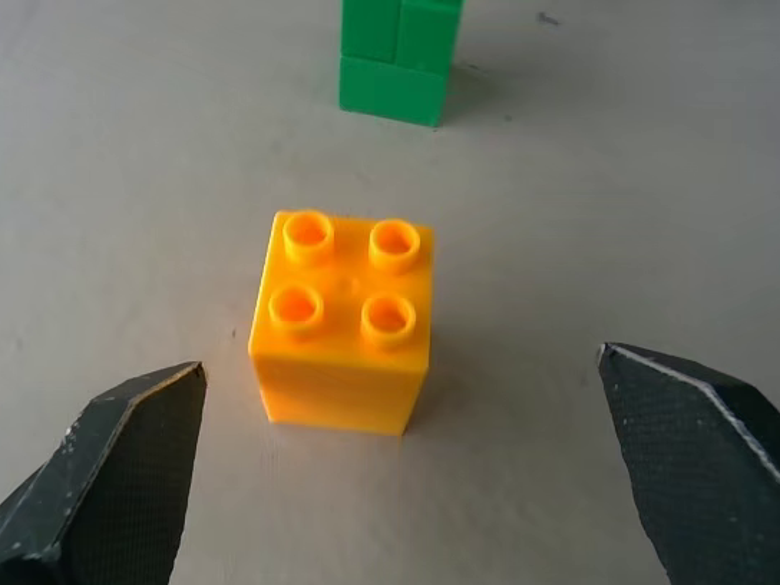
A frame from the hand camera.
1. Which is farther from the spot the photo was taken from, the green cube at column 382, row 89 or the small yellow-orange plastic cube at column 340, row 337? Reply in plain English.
Between the green cube at column 382, row 89 and the small yellow-orange plastic cube at column 340, row 337, the object deeper in the scene is the green cube.
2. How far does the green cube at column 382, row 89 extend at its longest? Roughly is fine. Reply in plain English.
Measured end to end, the green cube at column 382, row 89 is approximately 3 cm.
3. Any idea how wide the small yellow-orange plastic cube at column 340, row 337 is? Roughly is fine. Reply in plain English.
The small yellow-orange plastic cube at column 340, row 337 measures 3 cm across.
